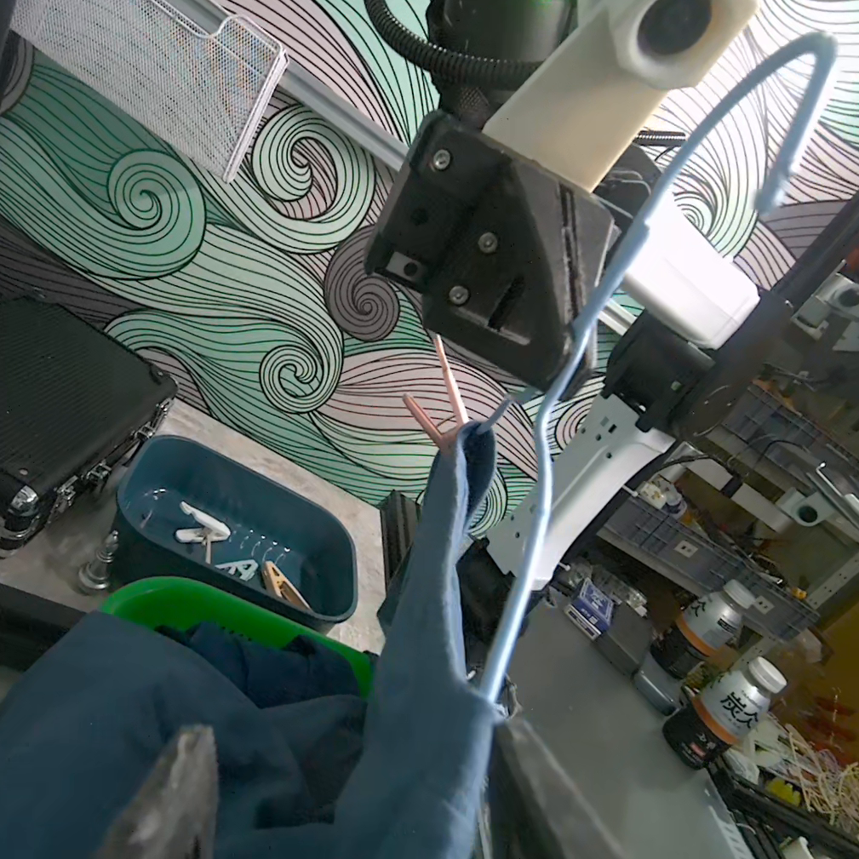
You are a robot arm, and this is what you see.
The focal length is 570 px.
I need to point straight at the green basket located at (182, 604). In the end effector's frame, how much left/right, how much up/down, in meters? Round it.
The sideways and vertical offset from the gripper's axis to the green basket located at (182, 604) is 0.12 m to the left and 0.21 m down.

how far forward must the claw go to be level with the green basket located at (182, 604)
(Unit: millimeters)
The remaining forward travel before the fingers are even with the green basket located at (182, 604) is 248 mm.

